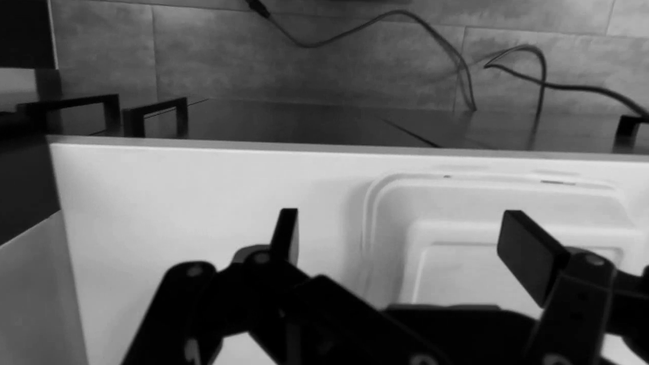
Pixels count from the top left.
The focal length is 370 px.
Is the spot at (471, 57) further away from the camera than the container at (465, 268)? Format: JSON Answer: {"answer": true}
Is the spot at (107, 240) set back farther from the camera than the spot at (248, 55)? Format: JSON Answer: {"answer": false}
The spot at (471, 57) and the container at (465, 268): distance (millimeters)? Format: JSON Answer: {"answer_mm": 982}
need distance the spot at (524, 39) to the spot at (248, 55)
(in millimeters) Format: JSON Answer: {"answer_mm": 807}
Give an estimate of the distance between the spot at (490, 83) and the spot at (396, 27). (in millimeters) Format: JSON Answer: {"answer_mm": 335}
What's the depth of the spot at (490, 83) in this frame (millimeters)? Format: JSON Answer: {"answer_mm": 1129}
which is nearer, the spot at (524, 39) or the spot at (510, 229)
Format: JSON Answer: {"answer": "spot at (510, 229)"}
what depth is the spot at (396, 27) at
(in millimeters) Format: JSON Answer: {"answer_mm": 1068}
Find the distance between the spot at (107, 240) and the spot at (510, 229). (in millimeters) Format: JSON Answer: {"answer_mm": 321}
